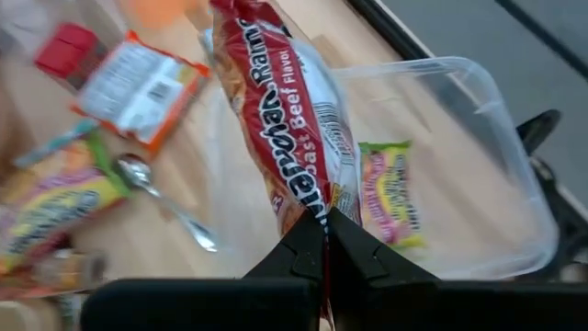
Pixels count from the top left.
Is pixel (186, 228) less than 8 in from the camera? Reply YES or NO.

NO

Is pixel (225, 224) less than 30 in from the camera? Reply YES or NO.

YES

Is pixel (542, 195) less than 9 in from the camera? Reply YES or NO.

NO

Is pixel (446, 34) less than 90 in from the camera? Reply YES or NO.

YES

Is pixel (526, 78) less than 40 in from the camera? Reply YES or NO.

NO

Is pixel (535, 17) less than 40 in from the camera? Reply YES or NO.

NO

